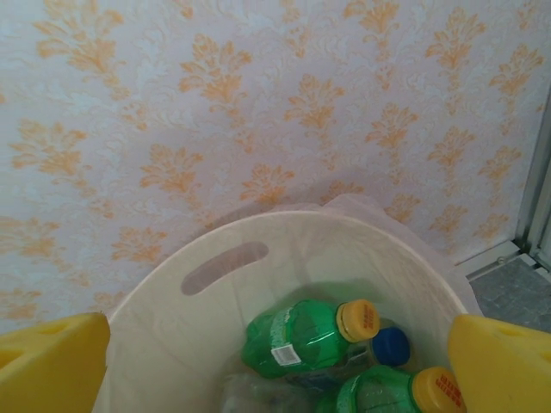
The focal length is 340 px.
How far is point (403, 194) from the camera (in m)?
0.412
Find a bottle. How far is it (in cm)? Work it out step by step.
Position in the image: (306, 335)
Edge pixels: (302, 300), (316, 369)
Size in the image = √((316 − 302)² + (369 − 300)²) = 70 px
Physical size ≈ 5.8 cm
Distance = focal length × physical size ÷ size in the image = 340 × 5.8 ÷ 70 = 28.2 cm
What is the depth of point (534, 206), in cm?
47.7
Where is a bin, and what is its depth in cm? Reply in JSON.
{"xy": [178, 326], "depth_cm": 31.4}
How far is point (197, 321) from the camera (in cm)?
32.9
